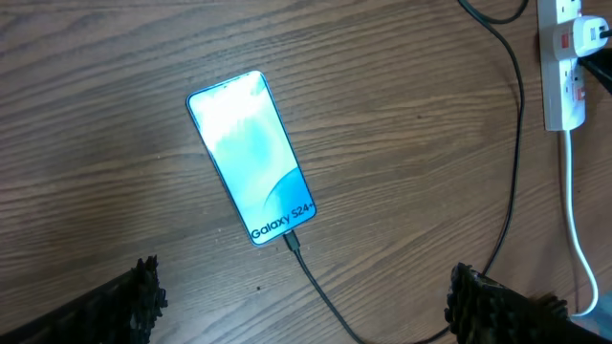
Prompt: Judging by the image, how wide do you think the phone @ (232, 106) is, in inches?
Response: 2.9 inches.

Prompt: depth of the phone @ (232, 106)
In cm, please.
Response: 28.7 centimetres.

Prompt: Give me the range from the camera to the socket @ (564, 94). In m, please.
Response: 0.443 metres.

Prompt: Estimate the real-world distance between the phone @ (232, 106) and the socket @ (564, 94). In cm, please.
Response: 47.0 centimetres.

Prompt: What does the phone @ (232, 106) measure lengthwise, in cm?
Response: 15.8 centimetres.

